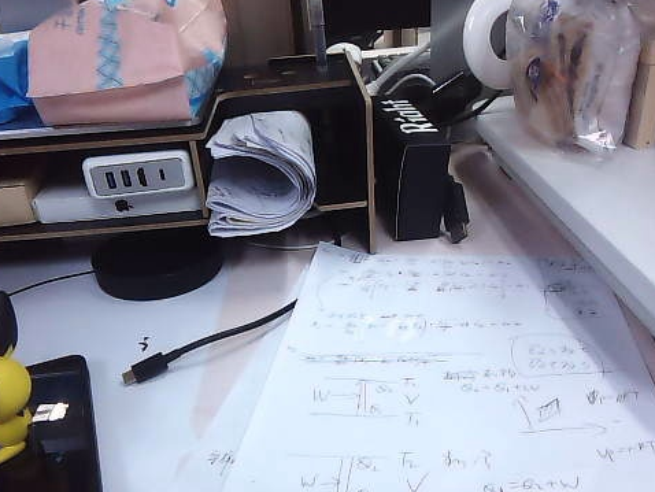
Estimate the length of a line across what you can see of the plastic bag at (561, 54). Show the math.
Actual span ~ 10.4 cm
Edge pixels: (507, 45), (634, 66)
Apparent span = sqrt((634 - 507)**2 + (66 - 45)**2) = 129 px
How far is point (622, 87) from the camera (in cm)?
46.0
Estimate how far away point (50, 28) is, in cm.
42.9
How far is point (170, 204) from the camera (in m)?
0.480
